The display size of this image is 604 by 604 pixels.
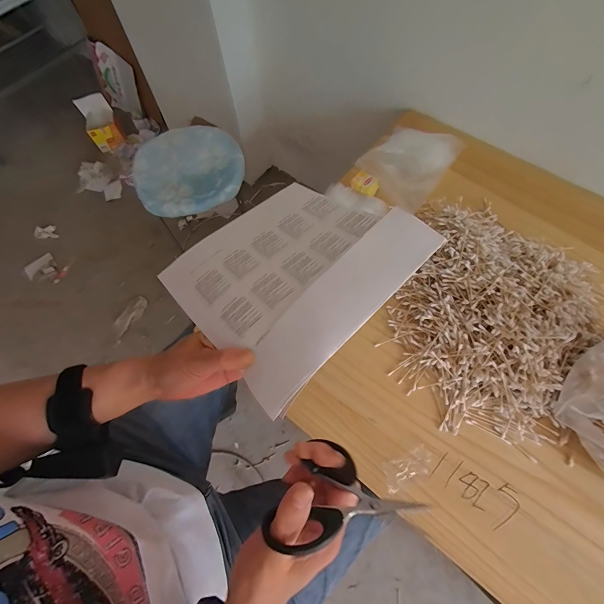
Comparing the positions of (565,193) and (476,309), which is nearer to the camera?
(476,309)

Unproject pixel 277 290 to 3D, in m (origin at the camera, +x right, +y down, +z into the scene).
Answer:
(-0.024, -0.012, 0.320)

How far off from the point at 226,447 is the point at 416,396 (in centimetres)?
64.4

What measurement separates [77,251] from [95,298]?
27.2cm

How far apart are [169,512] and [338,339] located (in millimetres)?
292

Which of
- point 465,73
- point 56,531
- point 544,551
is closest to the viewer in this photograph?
point 56,531

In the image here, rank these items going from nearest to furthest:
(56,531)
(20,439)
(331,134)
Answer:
1. (56,531)
2. (20,439)
3. (331,134)

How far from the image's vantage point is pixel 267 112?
1.057m

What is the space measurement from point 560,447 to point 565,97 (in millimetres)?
874

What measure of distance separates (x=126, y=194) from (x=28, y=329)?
61.7cm

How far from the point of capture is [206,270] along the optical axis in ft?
1.178

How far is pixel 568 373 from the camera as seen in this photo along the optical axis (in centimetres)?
48.0

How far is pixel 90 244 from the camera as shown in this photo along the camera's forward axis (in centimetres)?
127.8

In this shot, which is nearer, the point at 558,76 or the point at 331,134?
the point at 558,76

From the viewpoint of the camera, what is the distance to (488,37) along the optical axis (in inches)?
35.08

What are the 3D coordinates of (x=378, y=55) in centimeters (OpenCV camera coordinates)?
(22.9, -73.7, 95.5)

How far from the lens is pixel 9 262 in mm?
1246

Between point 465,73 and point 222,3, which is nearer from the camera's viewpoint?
point 222,3

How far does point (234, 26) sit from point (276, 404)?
0.959m

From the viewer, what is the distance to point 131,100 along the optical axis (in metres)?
1.396

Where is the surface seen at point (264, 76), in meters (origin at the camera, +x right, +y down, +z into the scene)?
(-0.111, -0.664, 0.940)

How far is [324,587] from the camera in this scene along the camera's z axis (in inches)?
17.94

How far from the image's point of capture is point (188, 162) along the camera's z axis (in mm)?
847
